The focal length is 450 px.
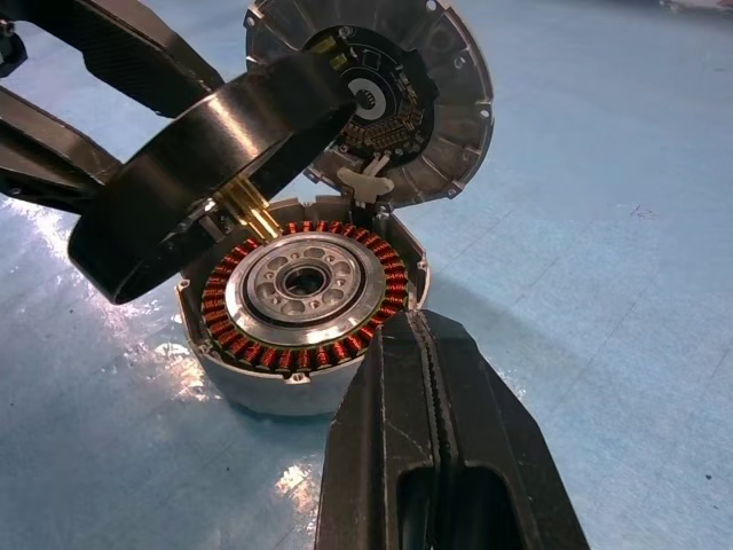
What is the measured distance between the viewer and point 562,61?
16.34 inches

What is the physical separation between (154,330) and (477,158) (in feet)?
0.525

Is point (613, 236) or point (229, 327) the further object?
point (613, 236)

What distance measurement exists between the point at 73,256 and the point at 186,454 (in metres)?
0.098

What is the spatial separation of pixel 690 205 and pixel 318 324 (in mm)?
252

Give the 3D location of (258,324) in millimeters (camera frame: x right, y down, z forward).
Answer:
(-38, 19, 168)

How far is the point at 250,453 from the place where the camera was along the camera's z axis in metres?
0.168

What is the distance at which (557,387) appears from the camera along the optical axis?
19.2 centimetres

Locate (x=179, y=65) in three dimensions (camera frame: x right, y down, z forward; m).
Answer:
(-0.050, -0.058, 0.124)

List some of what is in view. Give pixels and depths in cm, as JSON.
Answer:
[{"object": "open motor housing", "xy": [302, 293], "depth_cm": 18.7}]

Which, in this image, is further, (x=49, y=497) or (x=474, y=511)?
(x=49, y=497)

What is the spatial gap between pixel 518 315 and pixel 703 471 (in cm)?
9.0

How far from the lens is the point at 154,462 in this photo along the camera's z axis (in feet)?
0.544

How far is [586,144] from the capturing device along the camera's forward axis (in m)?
0.324

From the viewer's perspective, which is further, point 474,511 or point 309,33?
point 309,33

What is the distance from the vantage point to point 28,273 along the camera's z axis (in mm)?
238

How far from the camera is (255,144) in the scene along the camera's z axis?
9.4 centimetres

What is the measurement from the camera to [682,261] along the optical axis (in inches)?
9.62
